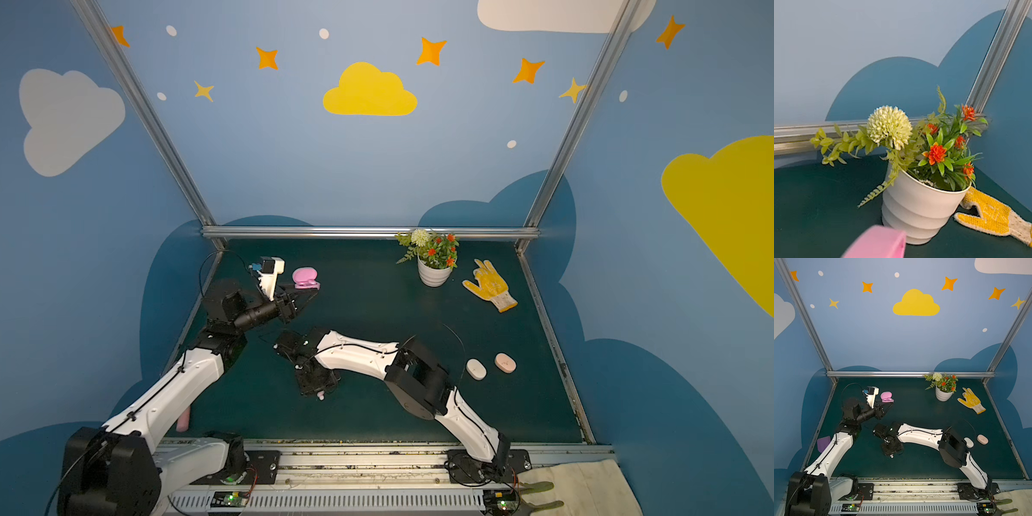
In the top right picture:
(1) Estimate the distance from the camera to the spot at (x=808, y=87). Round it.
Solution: Estimated at 57cm.
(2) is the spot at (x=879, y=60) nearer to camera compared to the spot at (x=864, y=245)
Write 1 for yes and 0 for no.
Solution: 0
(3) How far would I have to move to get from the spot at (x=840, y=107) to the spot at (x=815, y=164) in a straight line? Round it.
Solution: Straight line: 10cm.
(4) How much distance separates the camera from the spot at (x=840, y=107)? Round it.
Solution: Depth: 63cm.
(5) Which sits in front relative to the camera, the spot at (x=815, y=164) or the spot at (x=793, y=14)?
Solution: The spot at (x=793, y=14).
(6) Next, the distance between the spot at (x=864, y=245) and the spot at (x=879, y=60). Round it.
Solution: Approximately 57cm.
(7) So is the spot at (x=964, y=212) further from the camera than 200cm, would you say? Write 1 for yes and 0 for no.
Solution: 0
